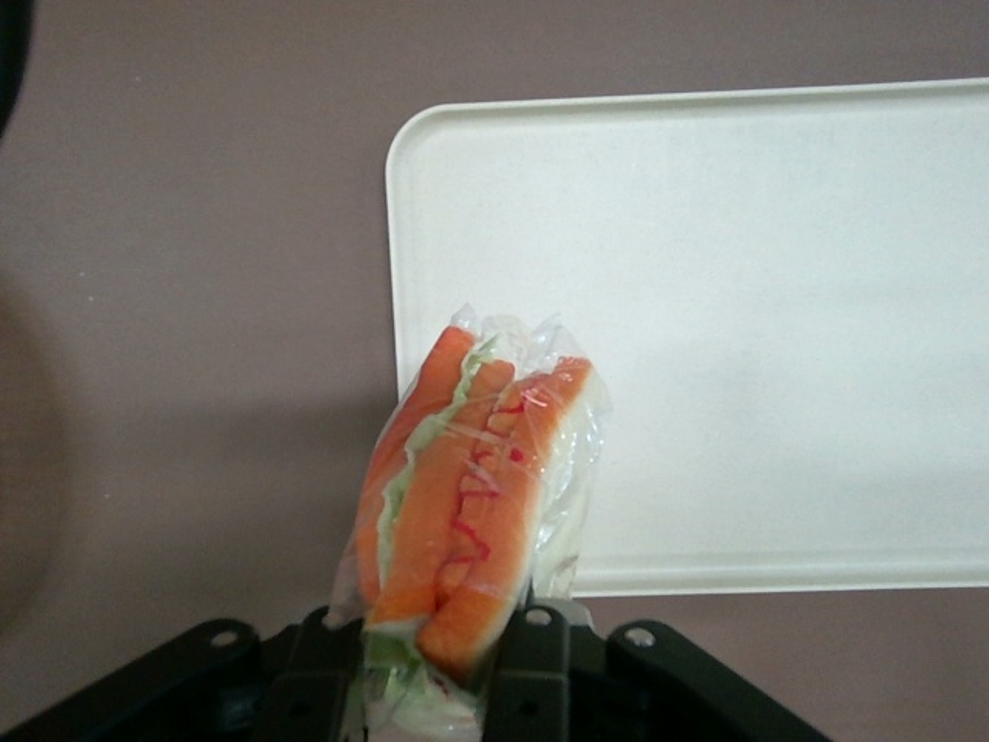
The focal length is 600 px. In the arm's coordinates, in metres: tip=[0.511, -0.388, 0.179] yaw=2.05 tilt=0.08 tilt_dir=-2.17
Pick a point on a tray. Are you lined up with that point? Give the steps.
Tray: pixel (764, 258)
Going straight down, the gripper lands at: (454, 570)
Error right in the picture ≈ 0.150 m
Error up in the picture ≈ 0.099 m
Picture right, in the arm's axes = (cos(yaw), sin(yaw)) = (cos(2.05), sin(2.05)) = (-0.461, 0.887)
Picture up, in the arm's axes = (-sin(yaw), cos(yaw)) = (-0.887, -0.461)
Move = error right * picture right + error up * picture up = 0.150 * (-0.461, 0.887) + 0.099 * (-0.887, -0.461) = (-0.157, 0.087) m
Goal = tip + move = (0.511, -0.388) + (-0.157, 0.087) = (0.354, -0.301) m
Distance to move = sqrt((-0.157)^2 + 0.087^2) = 0.179 m
Lined up (within 0.02 m)? 0.179 >= 0.02, so no
